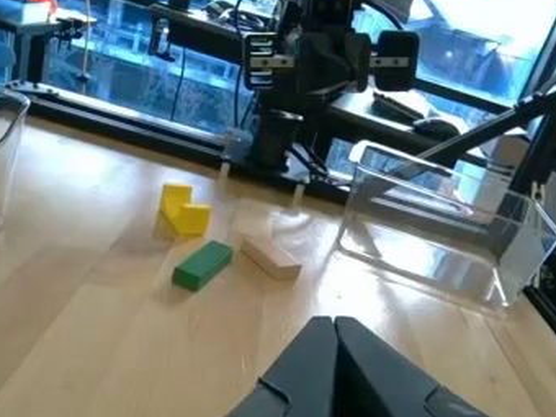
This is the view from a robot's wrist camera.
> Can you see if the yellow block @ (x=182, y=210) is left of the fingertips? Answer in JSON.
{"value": true}
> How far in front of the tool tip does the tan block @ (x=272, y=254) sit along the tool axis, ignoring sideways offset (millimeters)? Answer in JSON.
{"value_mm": 400}
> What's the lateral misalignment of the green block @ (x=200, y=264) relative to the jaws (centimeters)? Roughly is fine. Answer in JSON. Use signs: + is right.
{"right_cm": -9}
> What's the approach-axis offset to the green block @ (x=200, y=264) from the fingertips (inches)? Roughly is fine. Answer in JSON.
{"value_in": 13}
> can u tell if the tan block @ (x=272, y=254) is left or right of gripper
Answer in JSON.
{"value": "left"}
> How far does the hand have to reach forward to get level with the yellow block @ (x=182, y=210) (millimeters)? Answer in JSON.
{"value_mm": 420}
